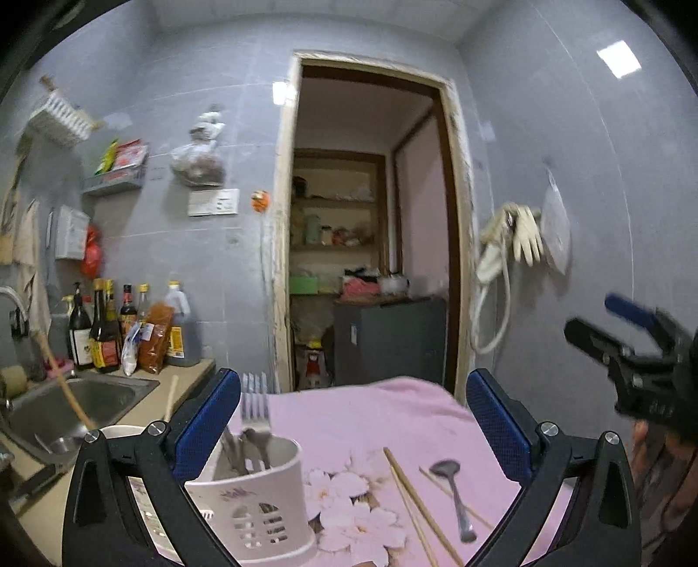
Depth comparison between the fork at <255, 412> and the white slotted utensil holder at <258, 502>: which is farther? The fork is more distant.
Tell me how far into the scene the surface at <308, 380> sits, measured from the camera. The camera is 176.8 centimetres from the surface at <308, 380>.
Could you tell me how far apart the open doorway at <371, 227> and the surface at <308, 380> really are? ~135.3 centimetres
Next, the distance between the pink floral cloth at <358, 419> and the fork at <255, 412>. Roughly 28.5 centimetres in a straight line.
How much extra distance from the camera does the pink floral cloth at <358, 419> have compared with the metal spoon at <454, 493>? Approximately 20.4 centimetres.
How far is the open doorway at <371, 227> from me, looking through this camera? It's roughly 225.4 centimetres from the lens.
